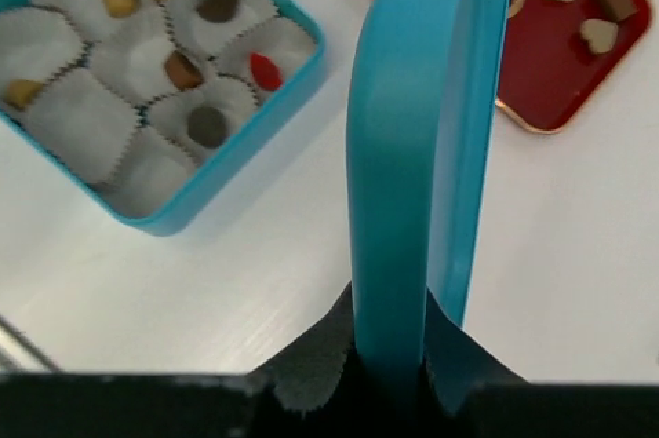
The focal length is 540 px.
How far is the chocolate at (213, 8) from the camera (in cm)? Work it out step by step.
Physical size ≈ 3.0 cm
Endpoints: (196, 8), (237, 8)
Apparent size = 237 - 196 = 41 px
Distance from the camera = focal length · physical size / apparent size = 540 · 3.0 / 41 = 39.5 cm
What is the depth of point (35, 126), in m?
0.352
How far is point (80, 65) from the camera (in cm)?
36.6
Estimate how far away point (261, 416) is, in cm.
3.9
